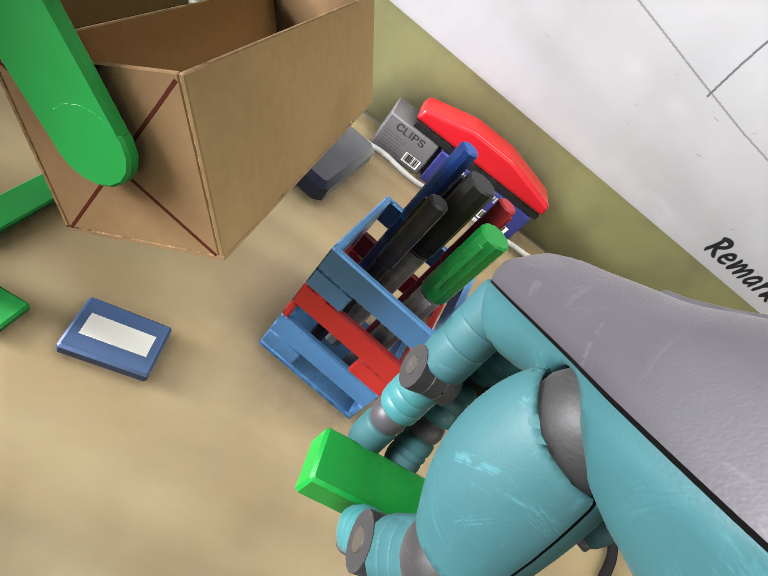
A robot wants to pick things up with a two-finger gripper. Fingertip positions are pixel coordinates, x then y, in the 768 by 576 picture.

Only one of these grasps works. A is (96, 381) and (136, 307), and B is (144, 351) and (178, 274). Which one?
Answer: A

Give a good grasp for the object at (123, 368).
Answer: [[90, 389], [138, 300]]

